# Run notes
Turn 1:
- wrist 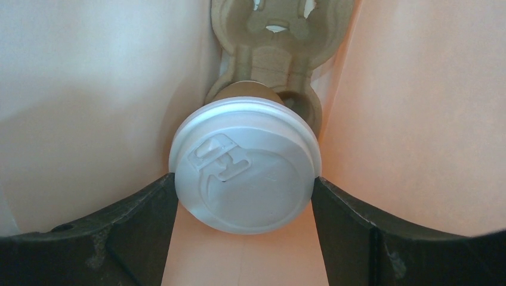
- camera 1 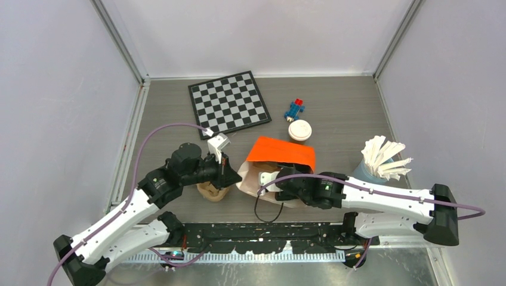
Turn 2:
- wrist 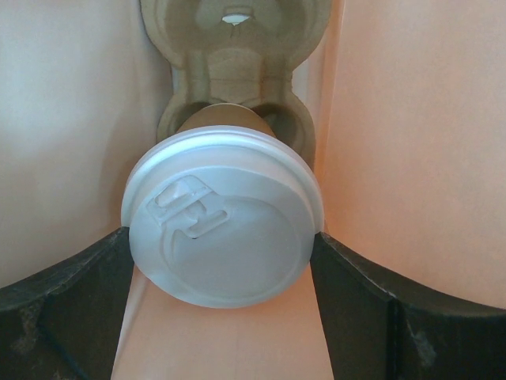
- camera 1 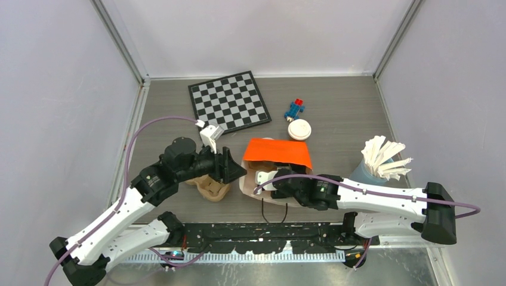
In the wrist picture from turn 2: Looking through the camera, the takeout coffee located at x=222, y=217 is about 137 millimeters away.
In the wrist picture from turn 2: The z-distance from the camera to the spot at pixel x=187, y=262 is 144 millimeters.
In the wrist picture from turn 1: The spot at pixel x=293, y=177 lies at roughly 138 millimeters from the camera.
